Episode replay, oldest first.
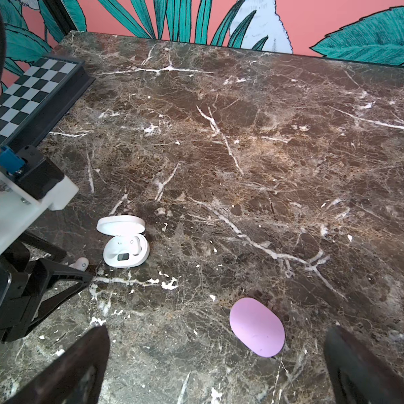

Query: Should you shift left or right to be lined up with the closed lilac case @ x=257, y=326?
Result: From what I can see, right.
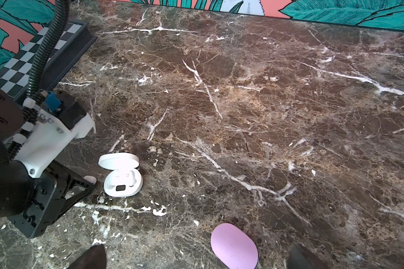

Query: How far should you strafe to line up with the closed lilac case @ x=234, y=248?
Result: 48 millimetres to the right, roughly.
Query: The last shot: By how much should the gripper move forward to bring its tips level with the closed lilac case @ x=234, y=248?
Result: Approximately 92 millimetres.
